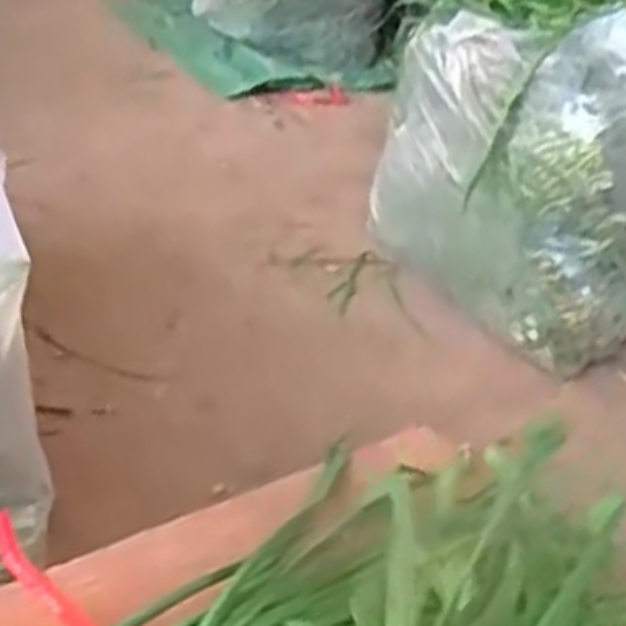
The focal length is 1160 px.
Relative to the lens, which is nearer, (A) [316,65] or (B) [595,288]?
(B) [595,288]

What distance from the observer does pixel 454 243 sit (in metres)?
1.822

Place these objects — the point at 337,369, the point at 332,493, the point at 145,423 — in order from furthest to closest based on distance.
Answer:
the point at 337,369
the point at 145,423
the point at 332,493

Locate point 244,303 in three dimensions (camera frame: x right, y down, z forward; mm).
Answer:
(-110, -15, 1869)

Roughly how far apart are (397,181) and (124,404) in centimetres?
64.1

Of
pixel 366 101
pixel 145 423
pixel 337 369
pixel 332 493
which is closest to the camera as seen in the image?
pixel 332 493

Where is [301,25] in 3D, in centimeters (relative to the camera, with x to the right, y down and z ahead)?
(-2.7, -67.5, 278.8)

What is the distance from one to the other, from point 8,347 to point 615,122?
3.346ft

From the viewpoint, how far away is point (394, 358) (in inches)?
71.11

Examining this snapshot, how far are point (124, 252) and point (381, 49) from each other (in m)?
1.165

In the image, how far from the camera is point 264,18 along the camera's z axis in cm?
281.7

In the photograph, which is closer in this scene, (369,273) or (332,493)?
(332,493)

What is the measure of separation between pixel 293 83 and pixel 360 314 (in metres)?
1.076

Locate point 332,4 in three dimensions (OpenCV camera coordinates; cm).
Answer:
(4.4, -70.7, 272.7)

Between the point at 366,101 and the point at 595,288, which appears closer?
the point at 595,288

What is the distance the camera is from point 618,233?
1.614 m

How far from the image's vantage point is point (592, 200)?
1.597 m

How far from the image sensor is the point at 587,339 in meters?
1.660

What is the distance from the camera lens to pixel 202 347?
69.74 inches

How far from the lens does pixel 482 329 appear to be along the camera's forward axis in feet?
5.862

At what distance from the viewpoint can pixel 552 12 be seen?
5.517ft

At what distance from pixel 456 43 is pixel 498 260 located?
34.3 centimetres

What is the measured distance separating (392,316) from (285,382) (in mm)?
223
